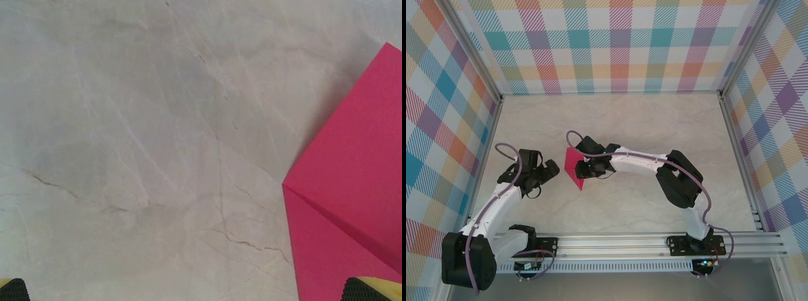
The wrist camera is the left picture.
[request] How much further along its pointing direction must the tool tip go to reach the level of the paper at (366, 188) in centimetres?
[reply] 9.2 cm
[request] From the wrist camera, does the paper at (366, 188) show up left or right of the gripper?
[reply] right
